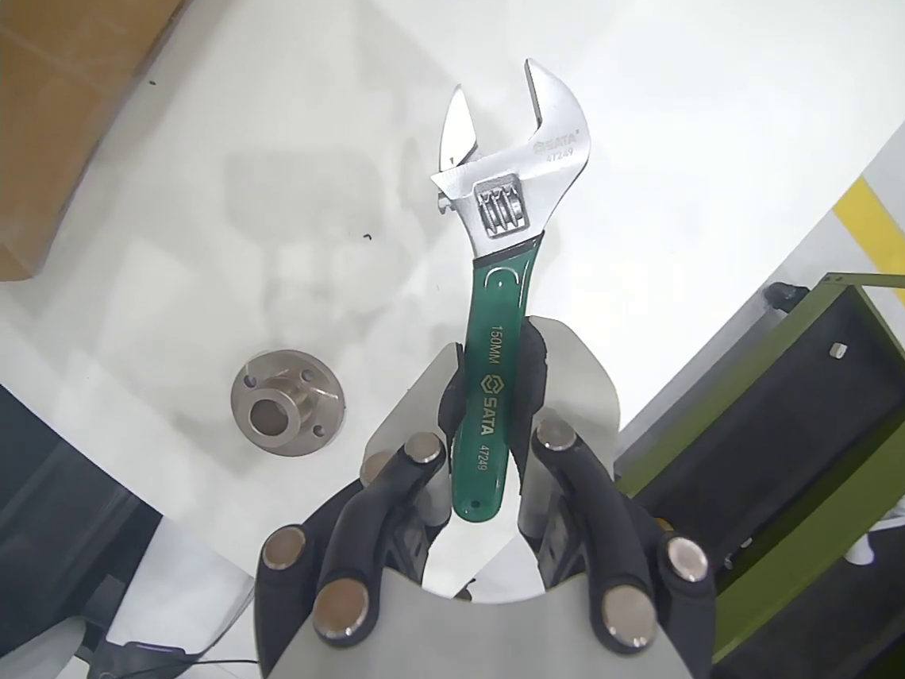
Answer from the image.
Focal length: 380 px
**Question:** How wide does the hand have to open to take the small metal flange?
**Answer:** Width-wise, the small metal flange comes in at 5.7 cm.

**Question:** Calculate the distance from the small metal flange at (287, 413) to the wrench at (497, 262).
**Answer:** The direct distance between the small metal flange and the wrench works out to 13.3 cm.

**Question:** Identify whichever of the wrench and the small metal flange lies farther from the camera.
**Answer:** Seen from the camera, of the wrench and the small metal flange the further one is the small metal flange.

